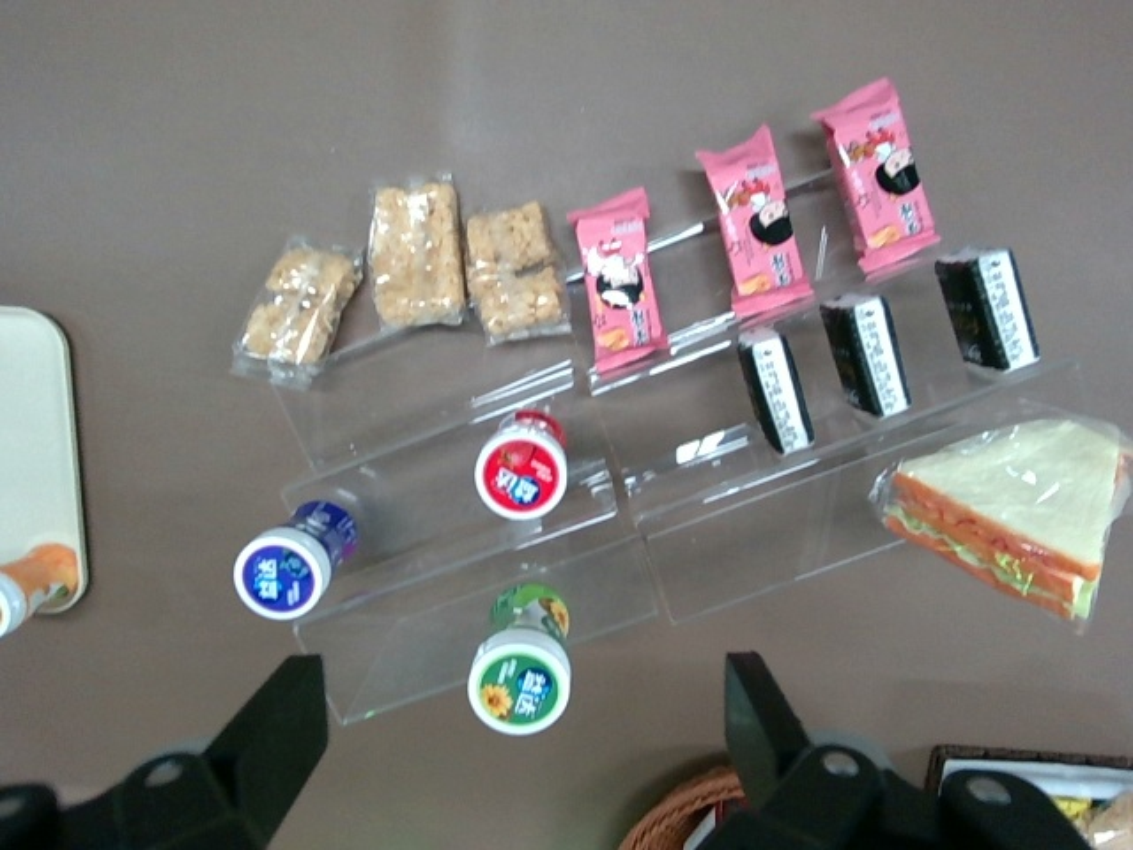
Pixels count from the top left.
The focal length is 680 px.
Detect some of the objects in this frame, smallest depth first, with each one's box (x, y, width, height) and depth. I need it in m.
- wrapped sandwich: [871, 418, 258, 202]; 0.351 m
- pink snack package: [813, 78, 127, 196]; 0.470 m
- pink snack package: [696, 126, 117, 193]; 0.474 m
- pink snack package: [568, 188, 99, 186]; 0.482 m
- orange label white bottle: [0, 544, 80, 92]; 0.568 m
- clear acrylic display stand: [276, 172, 806, 550]; 0.578 m
- white tray: [0, 306, 89, 307]; 0.584 m
- brown wicker basket: [620, 767, 124, 83]; 0.592 m

